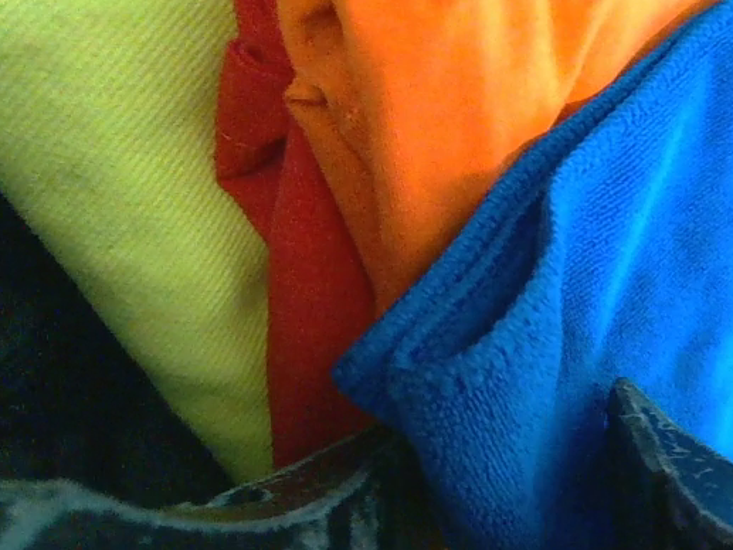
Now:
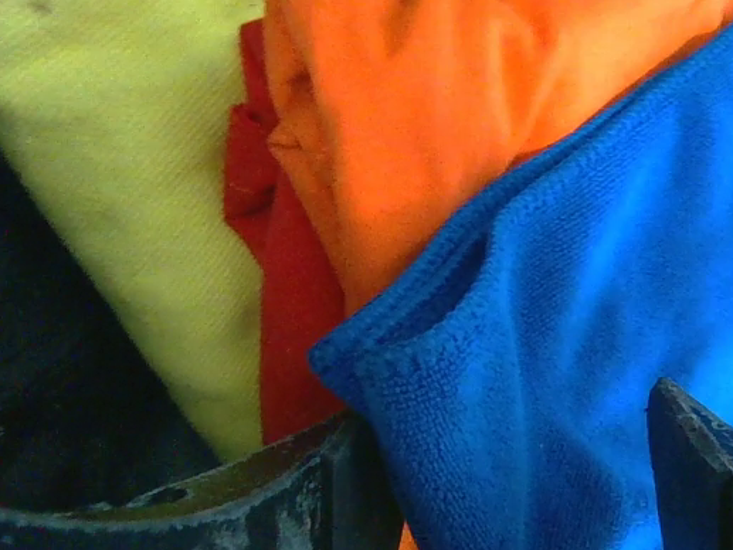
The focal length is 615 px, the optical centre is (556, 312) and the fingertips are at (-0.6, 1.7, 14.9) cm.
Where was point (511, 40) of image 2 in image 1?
out of view
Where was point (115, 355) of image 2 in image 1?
[82, 341]
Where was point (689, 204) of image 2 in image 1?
[721, 165]
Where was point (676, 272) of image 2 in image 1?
[707, 238]
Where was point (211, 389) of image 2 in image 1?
[206, 379]
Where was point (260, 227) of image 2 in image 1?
[261, 191]
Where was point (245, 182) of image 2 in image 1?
[245, 136]
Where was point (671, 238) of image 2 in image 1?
[702, 202]
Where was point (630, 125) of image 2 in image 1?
[669, 77]
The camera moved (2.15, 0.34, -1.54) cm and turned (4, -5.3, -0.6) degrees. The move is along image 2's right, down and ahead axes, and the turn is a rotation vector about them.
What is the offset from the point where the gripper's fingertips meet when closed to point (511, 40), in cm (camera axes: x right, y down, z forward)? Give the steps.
In image 1: out of view, so can't triangulate
Estimated depth ≈ 13.5 cm
Right of the camera = (x - centre x) × depth / focal length = (511 - 556) × 13.5 / 615 = -1.0 cm
Down from the camera = (y - centre y) × depth / focal length = (40 - 312) × 13.5 / 615 = -6.0 cm
From the fingertips = (right, down, depth) - fingertips = (-1.0, -6.0, 13.5) - (-0.6, 1.7, 14.9) = (-0.4, -7.7, -1.4) cm
Would the fingertips close on that exact spot? no
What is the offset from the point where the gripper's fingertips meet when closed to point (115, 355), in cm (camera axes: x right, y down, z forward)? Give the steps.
In image 1: (82, 341)
Lens distortion: small
Corrected for the turn = (82, 341) rotated by (-4, 5.3, 0.6) degrees = (164, 377)
Parallax in x = 164 - 115 = 49 px
Pixels from centre = 164 - 556 = -392 px
Depth = (focal length × move right - pixels from centre × move ahead) / parallax = (615 × 2.15 - (-392) × (-1.54)) / 49 = (1322.25 - 603.68) / 49 = 718.57 / 49 = 14.7 cm
Right of the camera = (x - centre x) × depth / focal length = (115 - 556) × 14.7 / 615 = -10.5 cm
Down from the camera = (y - centre y) × depth / focal length = (355 - 312) × 14.7 / 615 = 1.0 cm
From the fingertips = (right, down, depth) - fingertips = (-10.5, 1.0, 14.7) - (-0.6, 1.7, 14.9) = (-9.9, -0.7, -0.2) cm
Would the fingertips close on that exact spot? no
